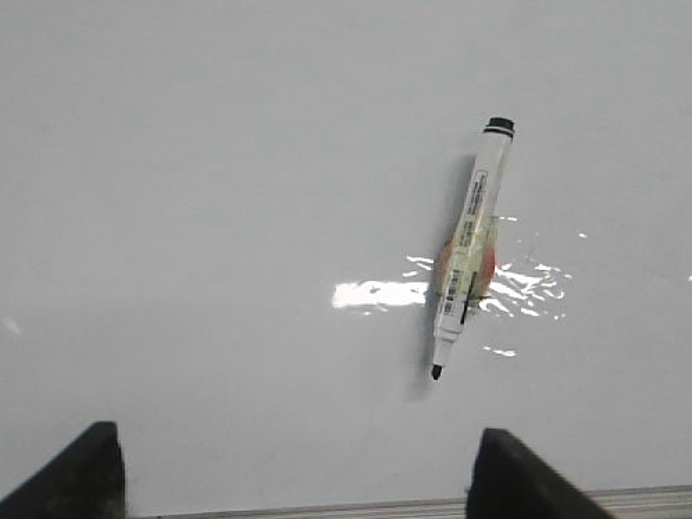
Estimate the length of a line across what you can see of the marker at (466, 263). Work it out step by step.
Actual span ≈ 12.7 cm
Edges: (444, 364), (499, 116)
Apparent span = √((499 − 444)² + (364 − 116)²) = 254 px
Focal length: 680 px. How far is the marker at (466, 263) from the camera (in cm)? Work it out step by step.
Distance from the camera = focal length × actual span ÷ apparent span = 680 × 12.7 ÷ 254 = 34.0 cm
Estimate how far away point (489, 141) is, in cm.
34.6
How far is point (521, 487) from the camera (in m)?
0.09
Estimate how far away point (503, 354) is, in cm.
36.6
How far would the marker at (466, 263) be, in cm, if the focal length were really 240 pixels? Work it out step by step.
Distance from the camera = focal length × actual span ÷ apparent span = 240 × 12.7 ÷ 254 = 12.0 cm
